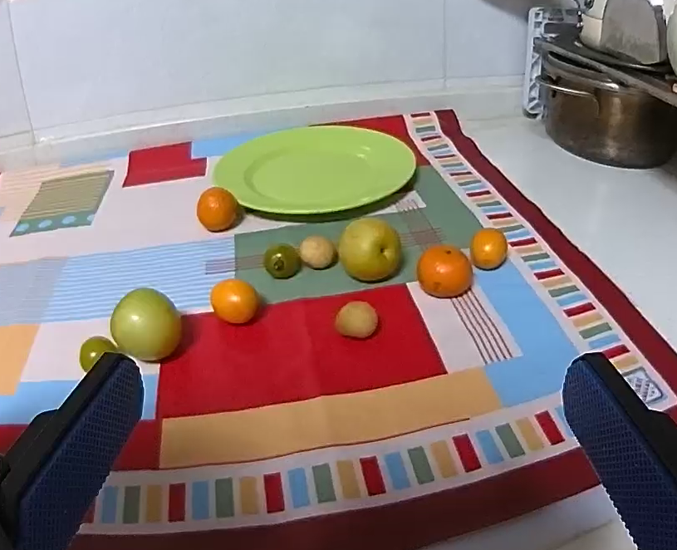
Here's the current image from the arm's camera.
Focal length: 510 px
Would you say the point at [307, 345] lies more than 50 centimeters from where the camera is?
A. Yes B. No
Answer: B. No
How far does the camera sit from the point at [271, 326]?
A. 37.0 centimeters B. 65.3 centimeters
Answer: A. 37.0 centimeters
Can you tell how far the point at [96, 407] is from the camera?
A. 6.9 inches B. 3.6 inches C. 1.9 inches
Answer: B. 3.6 inches
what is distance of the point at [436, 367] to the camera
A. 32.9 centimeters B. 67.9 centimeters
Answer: A. 32.9 centimeters
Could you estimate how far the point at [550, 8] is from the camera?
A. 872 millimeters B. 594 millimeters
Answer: B. 594 millimeters
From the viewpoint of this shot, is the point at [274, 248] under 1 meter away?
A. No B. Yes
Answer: B. Yes
